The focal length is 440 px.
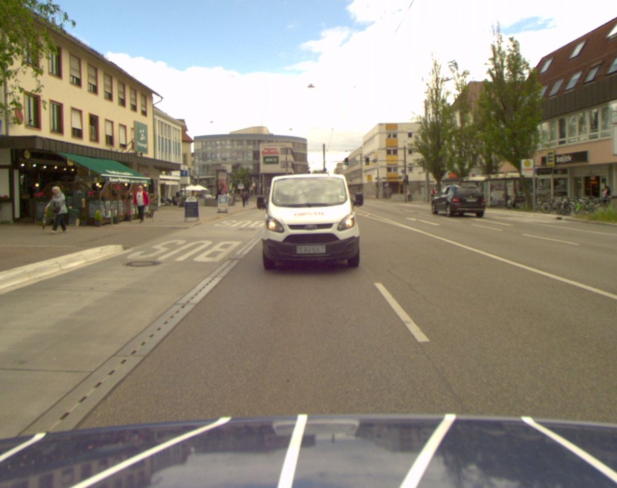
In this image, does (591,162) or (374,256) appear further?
(591,162)

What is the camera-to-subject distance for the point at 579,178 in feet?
117

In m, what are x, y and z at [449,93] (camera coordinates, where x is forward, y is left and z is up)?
(49.25, -16.30, 17.45)

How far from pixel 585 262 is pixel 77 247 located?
44.0 feet

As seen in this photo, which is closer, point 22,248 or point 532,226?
point 22,248

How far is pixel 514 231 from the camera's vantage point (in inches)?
638

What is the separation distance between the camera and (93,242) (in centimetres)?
1454

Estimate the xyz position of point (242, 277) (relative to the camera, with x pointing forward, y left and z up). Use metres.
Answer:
(8.96, 1.35, -0.64)

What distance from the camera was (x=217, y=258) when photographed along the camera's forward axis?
1137 cm

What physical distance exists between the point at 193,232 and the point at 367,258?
357 inches

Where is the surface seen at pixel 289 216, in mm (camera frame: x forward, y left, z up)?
(8545, 369, 573)

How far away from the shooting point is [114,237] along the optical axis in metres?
15.8

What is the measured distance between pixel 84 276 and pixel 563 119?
119 ft

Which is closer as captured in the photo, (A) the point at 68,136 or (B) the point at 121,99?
(A) the point at 68,136

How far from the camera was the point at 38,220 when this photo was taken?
18492mm

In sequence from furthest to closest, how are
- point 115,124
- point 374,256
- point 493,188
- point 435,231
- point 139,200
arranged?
point 493,188, point 115,124, point 139,200, point 435,231, point 374,256

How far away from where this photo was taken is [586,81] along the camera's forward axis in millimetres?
30430

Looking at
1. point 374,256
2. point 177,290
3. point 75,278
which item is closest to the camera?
point 177,290

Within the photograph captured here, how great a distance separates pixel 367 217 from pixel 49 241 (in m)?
15.6

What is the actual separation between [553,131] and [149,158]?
104 ft

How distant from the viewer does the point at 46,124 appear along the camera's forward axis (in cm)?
2117

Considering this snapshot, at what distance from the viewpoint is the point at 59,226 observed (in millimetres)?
15696

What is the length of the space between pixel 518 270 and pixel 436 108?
44.4m
